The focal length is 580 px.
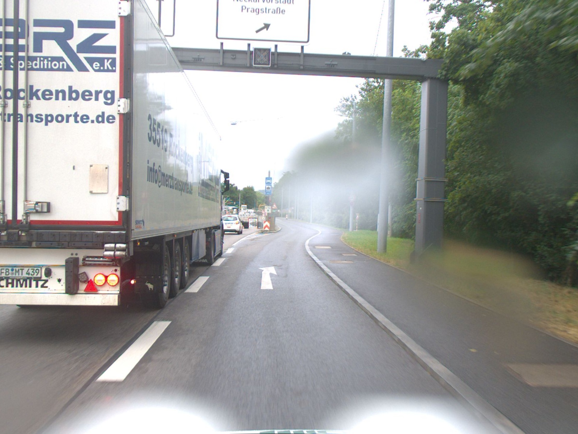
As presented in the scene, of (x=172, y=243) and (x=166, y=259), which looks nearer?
(x=166, y=259)

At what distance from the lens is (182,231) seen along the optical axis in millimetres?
10707

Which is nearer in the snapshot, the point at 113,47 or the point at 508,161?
the point at 113,47

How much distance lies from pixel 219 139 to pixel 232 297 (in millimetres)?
9001

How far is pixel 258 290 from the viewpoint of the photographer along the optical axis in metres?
11.7

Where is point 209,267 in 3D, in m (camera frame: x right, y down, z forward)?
(-2.25, 1.37, 16.40)

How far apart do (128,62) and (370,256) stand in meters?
15.2

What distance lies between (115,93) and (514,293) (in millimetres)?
8466

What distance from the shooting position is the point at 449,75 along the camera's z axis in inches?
645

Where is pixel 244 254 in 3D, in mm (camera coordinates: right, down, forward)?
(-1692, 1342, 22128)

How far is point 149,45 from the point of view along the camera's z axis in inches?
289

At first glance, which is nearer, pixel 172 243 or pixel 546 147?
pixel 172 243

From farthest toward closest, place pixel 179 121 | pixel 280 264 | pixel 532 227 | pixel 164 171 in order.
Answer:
pixel 280 264
pixel 532 227
pixel 179 121
pixel 164 171

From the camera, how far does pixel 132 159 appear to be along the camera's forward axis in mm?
6379

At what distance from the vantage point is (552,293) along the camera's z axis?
11735 millimetres

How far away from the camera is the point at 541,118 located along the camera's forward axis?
14201mm

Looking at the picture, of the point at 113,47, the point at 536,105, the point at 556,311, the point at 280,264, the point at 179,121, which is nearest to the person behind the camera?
the point at 113,47

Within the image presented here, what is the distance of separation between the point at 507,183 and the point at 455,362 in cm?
892

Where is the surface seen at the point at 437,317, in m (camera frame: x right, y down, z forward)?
(2.16, 1.39, 8.55)

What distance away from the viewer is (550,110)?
1324cm

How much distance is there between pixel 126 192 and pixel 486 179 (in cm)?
1128

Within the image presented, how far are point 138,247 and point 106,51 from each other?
3066mm

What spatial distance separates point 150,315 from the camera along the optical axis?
8667mm
